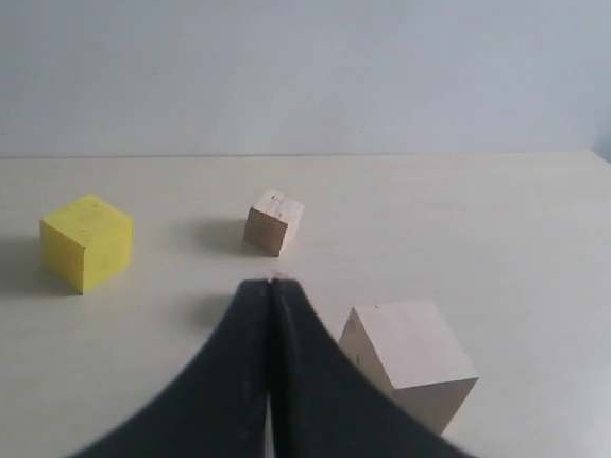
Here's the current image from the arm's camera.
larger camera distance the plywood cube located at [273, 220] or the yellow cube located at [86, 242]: The plywood cube
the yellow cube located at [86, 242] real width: 0.094 m
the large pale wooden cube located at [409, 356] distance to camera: 0.413 m
